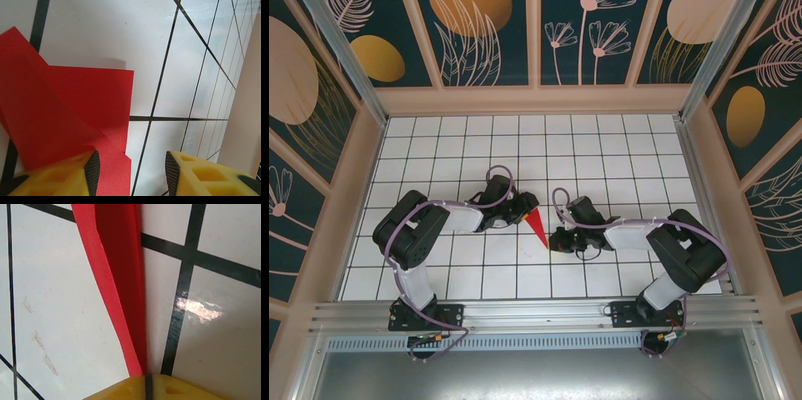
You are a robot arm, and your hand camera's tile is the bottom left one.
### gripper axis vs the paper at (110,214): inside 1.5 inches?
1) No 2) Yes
1

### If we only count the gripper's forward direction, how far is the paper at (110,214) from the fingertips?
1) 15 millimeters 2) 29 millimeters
1

